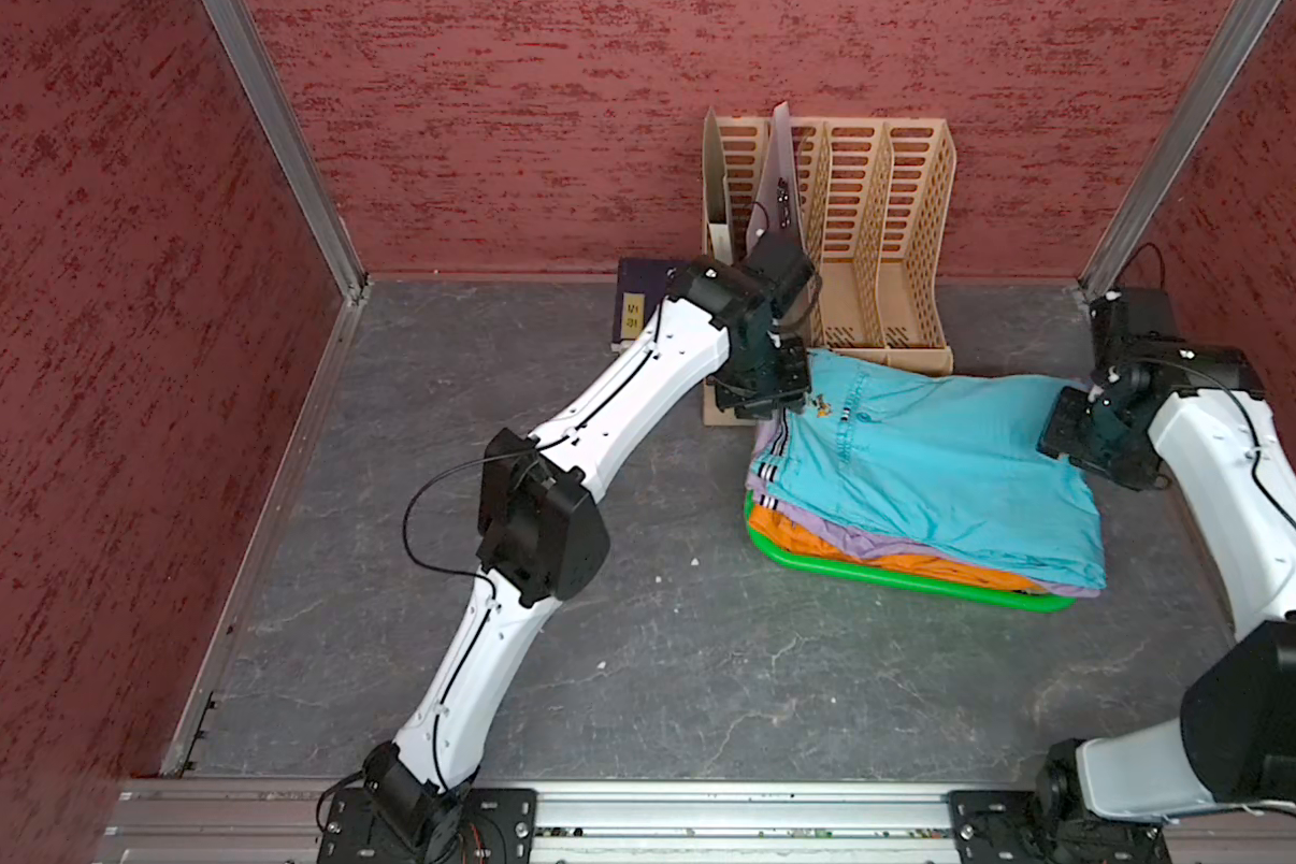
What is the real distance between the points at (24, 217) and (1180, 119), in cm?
126.9
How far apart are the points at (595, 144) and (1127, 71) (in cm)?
69.7
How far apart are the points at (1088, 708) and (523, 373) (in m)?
0.808
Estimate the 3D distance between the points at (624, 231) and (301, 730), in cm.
76.4
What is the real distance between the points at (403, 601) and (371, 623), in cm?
4.0
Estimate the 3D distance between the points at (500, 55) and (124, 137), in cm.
41.3
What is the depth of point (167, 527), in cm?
84.1
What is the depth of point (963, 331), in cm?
117.8
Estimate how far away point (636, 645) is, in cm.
87.5
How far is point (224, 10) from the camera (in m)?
0.902
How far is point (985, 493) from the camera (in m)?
0.837
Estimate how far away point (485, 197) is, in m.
1.150
